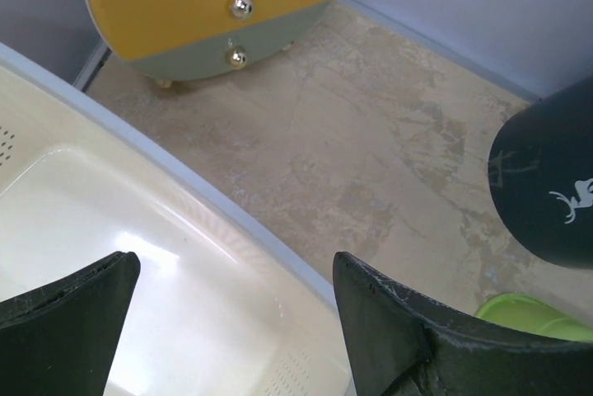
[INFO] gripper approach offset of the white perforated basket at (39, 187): 0.190 metres
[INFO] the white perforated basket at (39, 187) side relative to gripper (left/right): Left
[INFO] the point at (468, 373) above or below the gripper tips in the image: Below
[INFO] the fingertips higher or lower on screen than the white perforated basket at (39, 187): Lower
